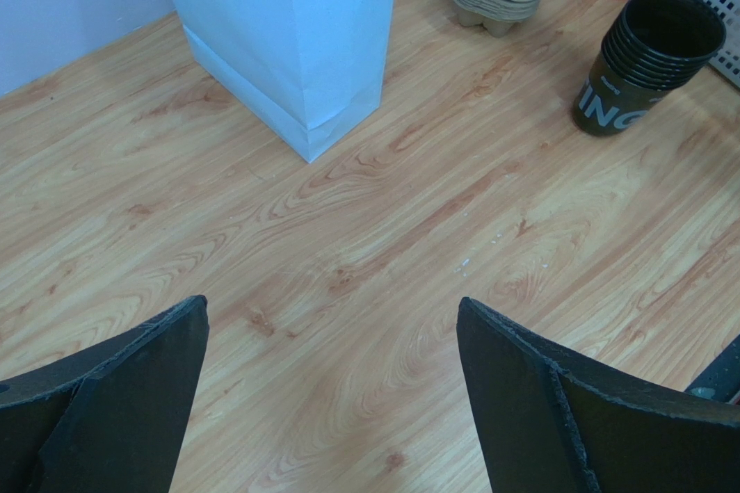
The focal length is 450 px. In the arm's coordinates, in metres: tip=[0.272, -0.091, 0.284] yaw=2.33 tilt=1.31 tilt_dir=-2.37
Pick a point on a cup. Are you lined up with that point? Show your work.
Cup: pixel (651, 63)
Going straight down, the gripper lands at: (342, 407)
Offset right in the picture ≈ 0.278 m
Offset up in the picture ≈ 0.282 m
Picture right, in the arm's axes = (cos(yaw), sin(yaw)) = (cos(2.33), sin(2.33)) = (-0.688, 0.725)
Picture up, in the arm's axes = (-sin(yaw), cos(yaw)) = (-0.725, -0.688)
Move = offset right × picture right + offset up × picture up = 0.278 × (-0.688, 0.725) + 0.282 × (-0.725, -0.688) = (-0.396, 0.008) m
Goal = tip + move = (0.272, -0.091) + (-0.396, 0.008) = (-0.124, -0.083) m
Length of the move = √((-0.396)² + 0.008²) = 0.396 m
Lined up (within 0.02 m)? 0.396 ≥ 0.02, so no
